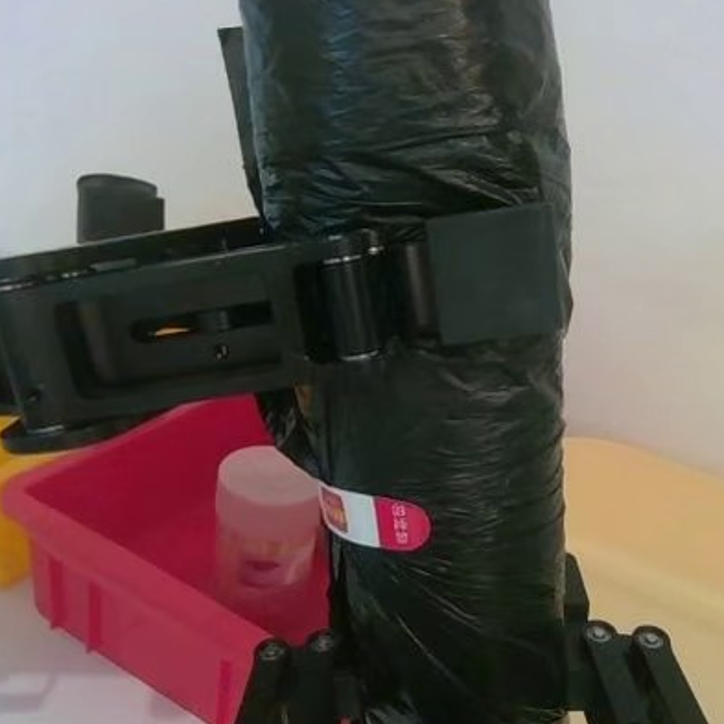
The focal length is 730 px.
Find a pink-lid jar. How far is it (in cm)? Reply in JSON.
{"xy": [268, 502], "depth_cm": 32.2}
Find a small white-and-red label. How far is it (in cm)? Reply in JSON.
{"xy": [382, 522], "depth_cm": 12.3}
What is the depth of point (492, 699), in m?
0.133
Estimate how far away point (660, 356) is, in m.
0.461
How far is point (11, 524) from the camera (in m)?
0.337
